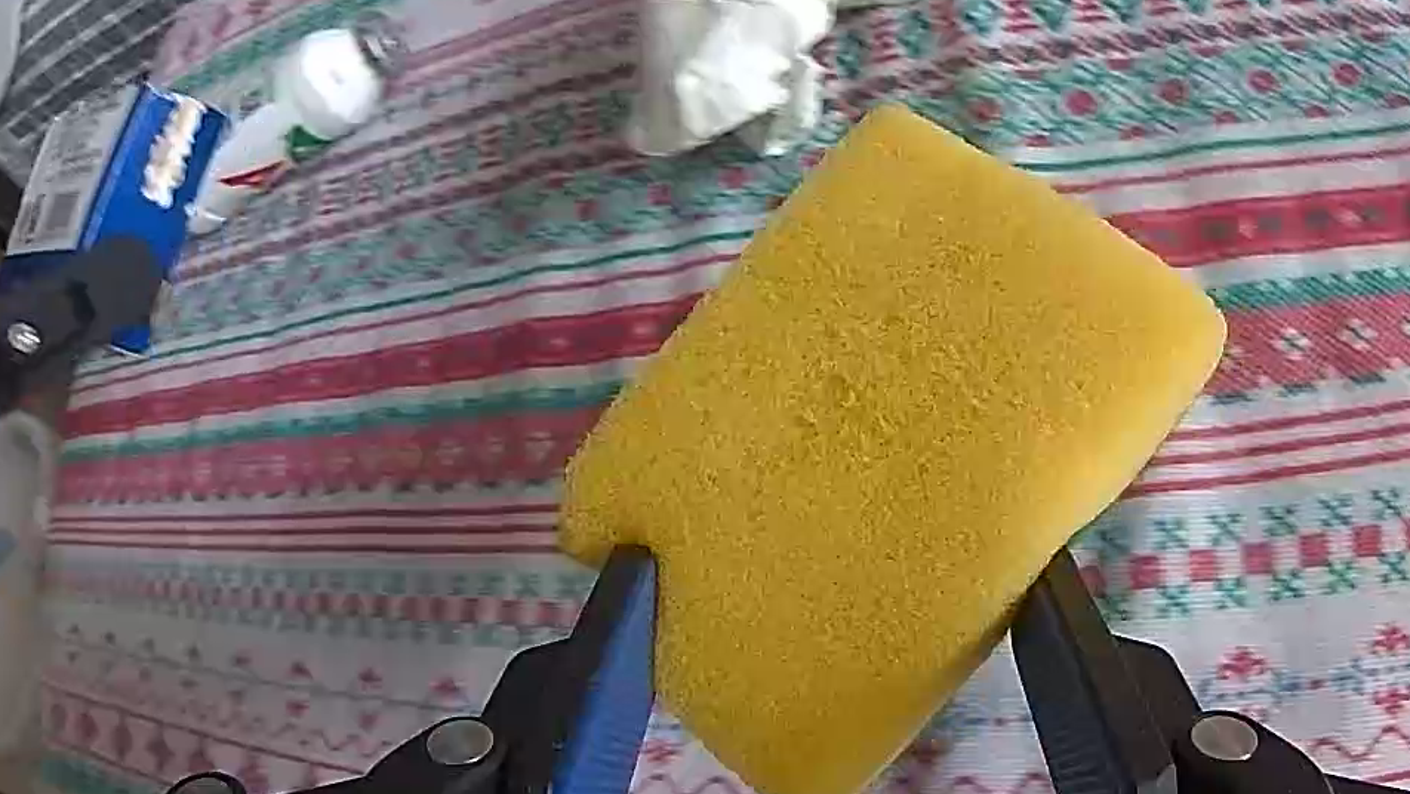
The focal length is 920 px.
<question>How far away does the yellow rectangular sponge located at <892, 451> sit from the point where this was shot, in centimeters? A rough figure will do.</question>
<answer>11</answer>
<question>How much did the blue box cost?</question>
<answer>I can't tell the blue box's price from the photo.</answer>
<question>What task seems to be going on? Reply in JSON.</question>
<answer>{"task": "gripping a yellow sponge over a patterned cloth"}</answer>
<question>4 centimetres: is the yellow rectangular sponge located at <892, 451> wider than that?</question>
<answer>Yes.</answer>
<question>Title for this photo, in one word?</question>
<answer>Grip</answer>
